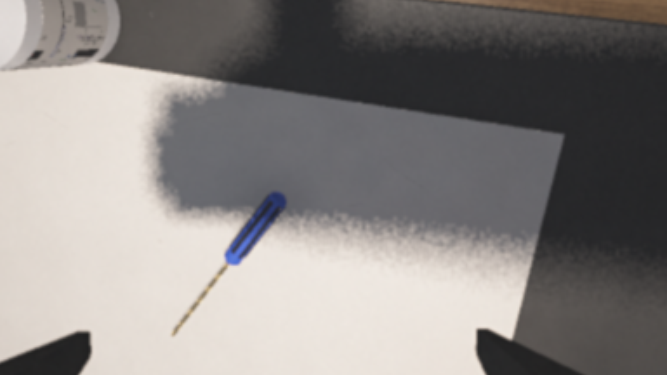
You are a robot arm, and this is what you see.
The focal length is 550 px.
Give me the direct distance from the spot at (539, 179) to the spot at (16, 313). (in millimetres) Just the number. 392
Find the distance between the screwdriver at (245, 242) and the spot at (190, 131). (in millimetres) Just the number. 83
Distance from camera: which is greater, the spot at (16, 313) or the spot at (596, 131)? spot at (16, 313)
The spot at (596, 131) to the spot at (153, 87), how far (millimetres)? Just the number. 279
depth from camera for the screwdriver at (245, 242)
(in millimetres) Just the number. 364
